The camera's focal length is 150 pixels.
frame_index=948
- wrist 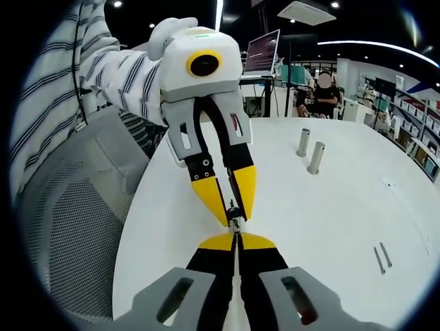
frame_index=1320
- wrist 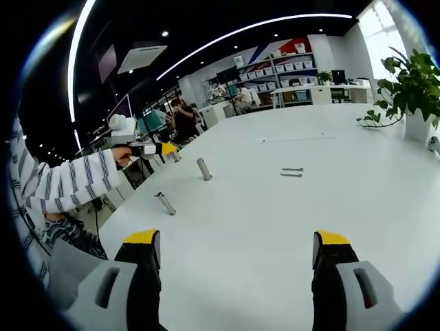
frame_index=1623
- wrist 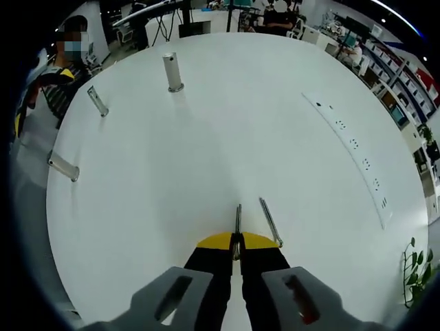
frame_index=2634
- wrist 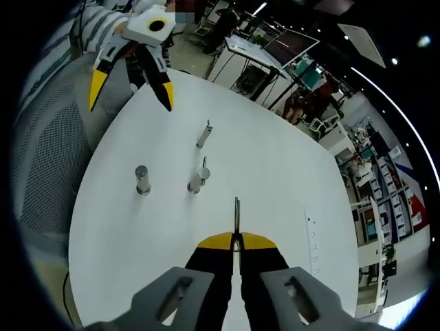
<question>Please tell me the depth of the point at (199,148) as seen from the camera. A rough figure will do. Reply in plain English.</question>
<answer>Maybe 32 centimeters.</answer>
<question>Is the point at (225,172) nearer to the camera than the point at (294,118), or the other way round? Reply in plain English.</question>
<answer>It looks like the point at (225,172) is nearer.</answer>
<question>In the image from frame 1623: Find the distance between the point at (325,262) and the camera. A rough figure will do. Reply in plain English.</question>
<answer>That's 11 centimeters.</answer>
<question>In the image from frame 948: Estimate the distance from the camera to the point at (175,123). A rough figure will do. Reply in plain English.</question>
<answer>Roughly 12 centimeters from the viewpoint.</answer>
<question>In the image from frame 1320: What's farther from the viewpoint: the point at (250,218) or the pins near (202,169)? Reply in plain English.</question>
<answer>Farther: the pins near (202,169)</answer>
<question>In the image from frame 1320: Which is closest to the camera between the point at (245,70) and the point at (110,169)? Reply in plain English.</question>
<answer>The point at (110,169) is the nearer one.</answer>
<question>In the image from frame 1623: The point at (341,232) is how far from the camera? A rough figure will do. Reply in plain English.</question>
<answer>Depth: 13 centimeters.</answer>
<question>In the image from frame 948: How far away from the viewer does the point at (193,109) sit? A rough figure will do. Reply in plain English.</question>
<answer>Roughly 13 centimeters.</answer>
